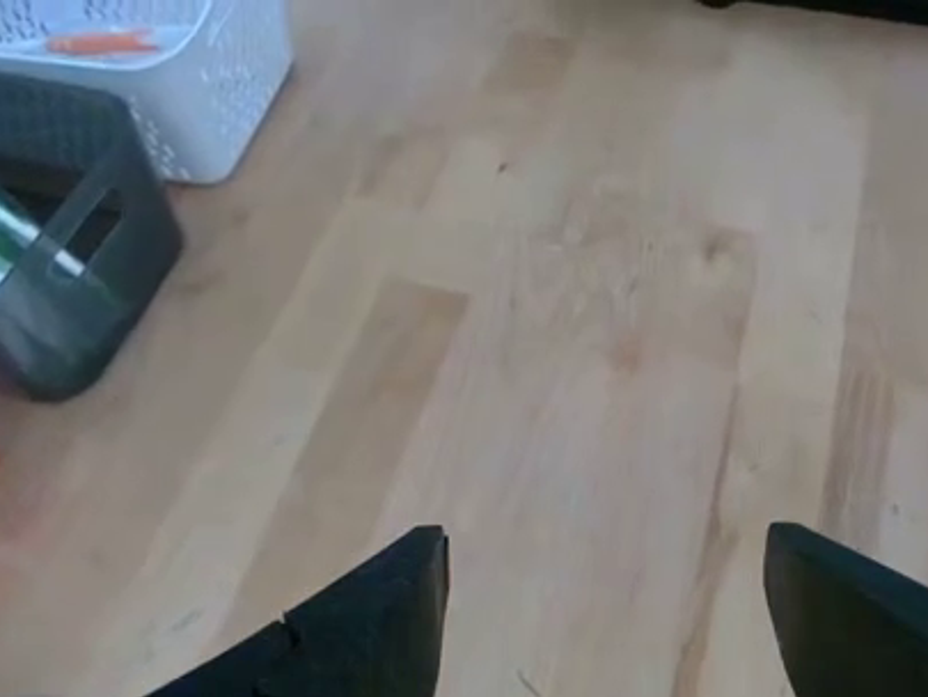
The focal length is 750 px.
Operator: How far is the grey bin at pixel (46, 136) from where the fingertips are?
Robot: 42.5 cm
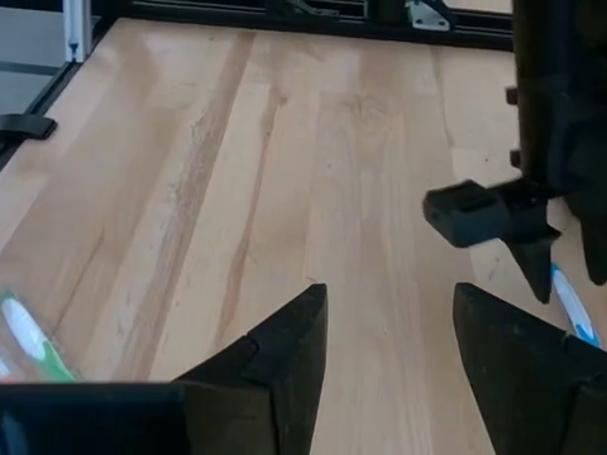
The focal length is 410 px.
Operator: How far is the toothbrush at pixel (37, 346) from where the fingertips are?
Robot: 27.9 cm
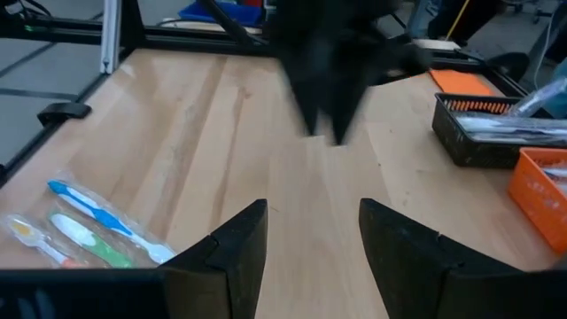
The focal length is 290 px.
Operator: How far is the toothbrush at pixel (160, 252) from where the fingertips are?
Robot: 20.1 cm
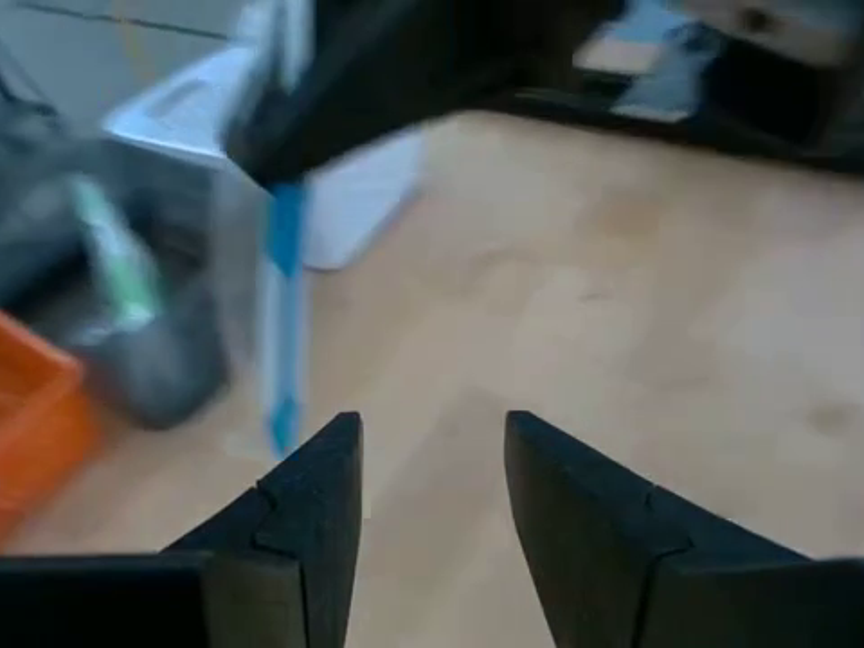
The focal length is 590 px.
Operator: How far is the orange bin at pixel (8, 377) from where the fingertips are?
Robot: 34.9 cm
